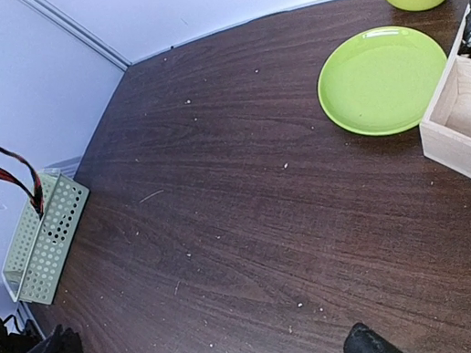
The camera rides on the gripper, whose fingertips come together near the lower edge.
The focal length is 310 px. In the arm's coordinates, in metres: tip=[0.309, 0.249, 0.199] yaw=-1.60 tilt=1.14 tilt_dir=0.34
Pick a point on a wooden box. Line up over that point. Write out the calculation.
Wooden box: at (469, 117)
Going straight down, the gripper lands at: (355, 346)
Gap right in the picture ~ 0.165 m
Gap up in the picture ~ 0.159 m
Picture right, in the arm's axes = (cos(yaw), sin(yaw)) = (cos(-1.60), sin(-1.60)) = (-0.029, -1.000)
Picture up, in the arm's axes = (-sin(yaw), cos(yaw)) = (1.000, -0.029)
Move = gap right * picture right + gap up * picture up = 0.165 * (-0.029, -1.000) + 0.159 * (1.000, -0.029) = (0.154, -0.170) m
Goal = tip + move = (0.309, 0.249) + (0.154, -0.170) = (0.463, 0.079) m
Distance to move = sqrt(0.154**2 + (-0.170)**2) = 0.229 m
Already lined up (within 0.02 m)? 0.229 >= 0.02, so no
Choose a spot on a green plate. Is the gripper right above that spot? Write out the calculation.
Green plate: at (378, 80)
Going straight down, the gripper lands at: (355, 346)
Gap right in the picture ~ 0.100 m
Gap up in the picture ~ 0.246 m
Picture right, in the arm's axes = (cos(yaw), sin(yaw)) = (cos(-1.60), sin(-1.60)) = (-0.029, -1.000)
Picture up, in the arm's axes = (-sin(yaw), cos(yaw)) = (1.000, -0.029)
Move = gap right * picture right + gap up * picture up = 0.100 * (-0.029, -1.000) + 0.246 * (1.000, -0.029) = (0.243, -0.107) m
Goal = tip + move = (0.309, 0.249) + (0.243, -0.107) = (0.552, 0.142) m
Distance to move = sqrt(0.243**2 + (-0.107)**2) = 0.266 m
Lined up (within 0.02 m)? 0.266 >= 0.02, so no
